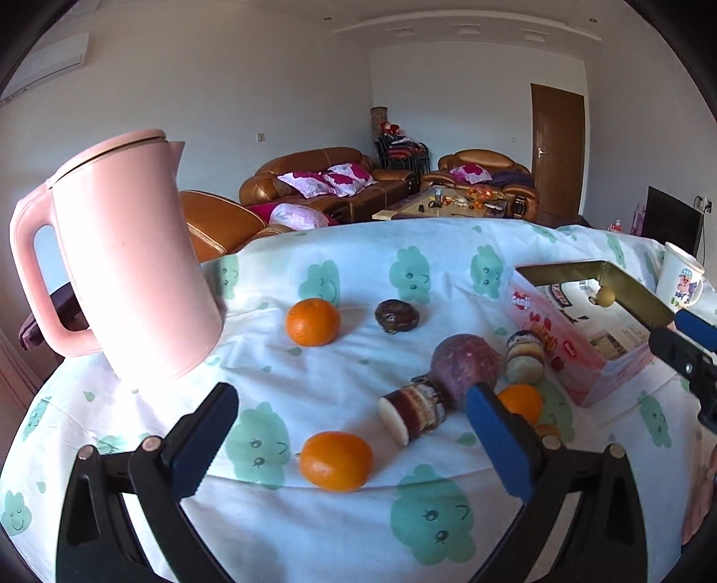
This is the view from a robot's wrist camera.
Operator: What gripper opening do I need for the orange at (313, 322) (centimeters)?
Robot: 4.8 cm
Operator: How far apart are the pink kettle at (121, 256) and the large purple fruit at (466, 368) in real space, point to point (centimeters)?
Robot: 25.4 cm
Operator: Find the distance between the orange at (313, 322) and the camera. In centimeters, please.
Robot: 22.7 cm
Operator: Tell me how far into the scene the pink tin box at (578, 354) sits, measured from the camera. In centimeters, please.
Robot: 15.3 cm
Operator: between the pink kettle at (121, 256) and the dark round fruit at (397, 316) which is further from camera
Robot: The dark round fruit
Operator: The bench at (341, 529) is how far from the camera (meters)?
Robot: 0.111 m
